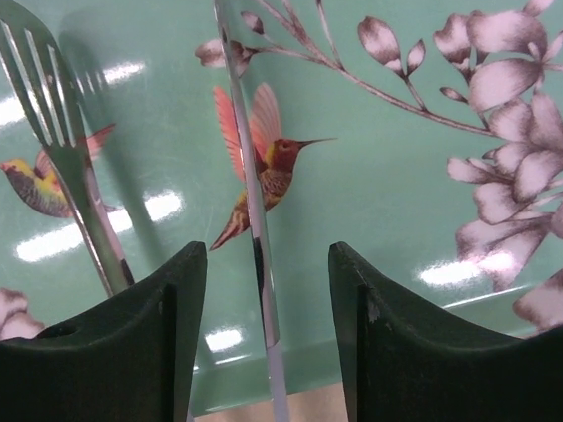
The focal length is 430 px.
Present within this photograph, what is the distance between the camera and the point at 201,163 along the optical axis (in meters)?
0.181

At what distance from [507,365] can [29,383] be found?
2.00 inches

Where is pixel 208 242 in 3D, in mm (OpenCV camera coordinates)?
(-32, 14, 185)

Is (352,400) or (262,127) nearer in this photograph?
(352,400)

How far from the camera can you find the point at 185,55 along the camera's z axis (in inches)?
6.94

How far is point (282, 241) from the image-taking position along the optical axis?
0.606ft

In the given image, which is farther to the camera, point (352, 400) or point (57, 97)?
point (57, 97)

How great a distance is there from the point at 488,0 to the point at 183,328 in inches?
6.75

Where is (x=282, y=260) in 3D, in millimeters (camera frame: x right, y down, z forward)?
(0, 21, 186)

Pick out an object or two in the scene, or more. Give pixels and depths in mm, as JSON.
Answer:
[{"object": "fork", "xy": [41, 61], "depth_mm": 161}, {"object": "knife", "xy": [241, 131], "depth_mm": 179}]

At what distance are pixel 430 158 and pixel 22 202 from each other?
17.6 centimetres

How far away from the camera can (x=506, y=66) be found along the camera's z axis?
17.7cm

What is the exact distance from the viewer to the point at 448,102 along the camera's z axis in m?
0.178

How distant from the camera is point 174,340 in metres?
0.098

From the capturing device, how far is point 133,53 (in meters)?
0.176

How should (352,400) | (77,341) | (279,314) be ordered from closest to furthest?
(77,341) < (352,400) < (279,314)

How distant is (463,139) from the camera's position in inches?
7.08

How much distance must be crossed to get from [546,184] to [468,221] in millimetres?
36
